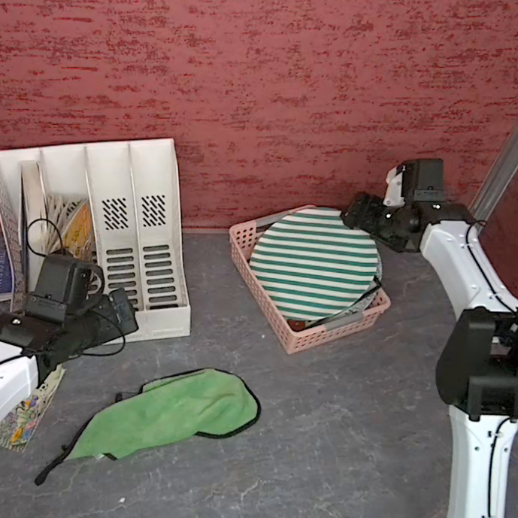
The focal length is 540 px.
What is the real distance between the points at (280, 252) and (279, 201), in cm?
13.9
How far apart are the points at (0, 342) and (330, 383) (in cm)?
63.6
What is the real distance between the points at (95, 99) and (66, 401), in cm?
55.5
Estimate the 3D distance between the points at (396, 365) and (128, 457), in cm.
52.2
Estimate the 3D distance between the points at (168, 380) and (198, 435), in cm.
11.5
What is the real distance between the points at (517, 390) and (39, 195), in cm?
76.6
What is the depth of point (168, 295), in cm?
111.6
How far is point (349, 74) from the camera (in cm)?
97.4
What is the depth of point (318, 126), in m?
1.057
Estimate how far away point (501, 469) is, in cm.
64.6
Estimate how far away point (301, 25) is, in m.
0.901
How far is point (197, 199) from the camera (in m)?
1.212
